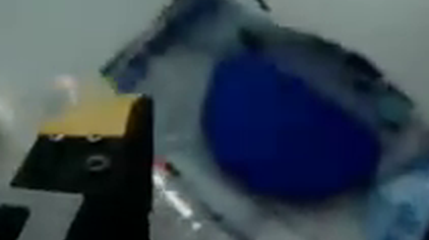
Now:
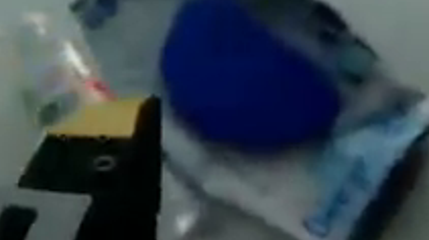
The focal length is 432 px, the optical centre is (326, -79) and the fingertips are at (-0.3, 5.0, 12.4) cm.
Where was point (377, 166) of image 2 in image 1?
[423, 209]
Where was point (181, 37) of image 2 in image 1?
[219, 96]
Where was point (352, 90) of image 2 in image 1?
[391, 137]
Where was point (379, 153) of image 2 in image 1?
[423, 197]
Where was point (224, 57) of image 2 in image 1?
[263, 113]
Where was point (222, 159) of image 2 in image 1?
[272, 213]
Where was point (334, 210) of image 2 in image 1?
out of view
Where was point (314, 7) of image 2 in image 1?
[346, 57]
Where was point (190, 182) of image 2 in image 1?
[241, 237]
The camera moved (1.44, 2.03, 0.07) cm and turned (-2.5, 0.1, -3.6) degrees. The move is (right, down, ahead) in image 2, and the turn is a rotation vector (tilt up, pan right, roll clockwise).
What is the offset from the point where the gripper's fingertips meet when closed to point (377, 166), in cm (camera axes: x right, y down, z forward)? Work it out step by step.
Match in image 1: (423, 209)
Lens distortion: too large to triangulate
Estimated depth ≈ 18.2 cm
Right of the camera ≈ 2.4 cm
Down from the camera ≈ 11.7 cm
From the fingertips = (right, down, depth) − fingertips = (2.4, 11.7, 18.2) − (-0.3, 5.0, 12.4) = (2.7, 6.7, 5.8) cm
Between the fingers? no
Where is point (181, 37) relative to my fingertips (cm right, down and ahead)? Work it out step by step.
Match in image 1: (219, 96)
Lens distortion: too large to triangulate
Estimated depth ≈ 23.5 cm
Right of the camera ≈ -8.4 cm
Down from the camera ≈ 6.7 cm
From the fingertips = (right, down, depth) − fingertips = (-8.4, 6.7, 23.5) − (-0.3, 5.0, 12.4) = (-8.1, 1.7, 11.1) cm
Between the fingers? no
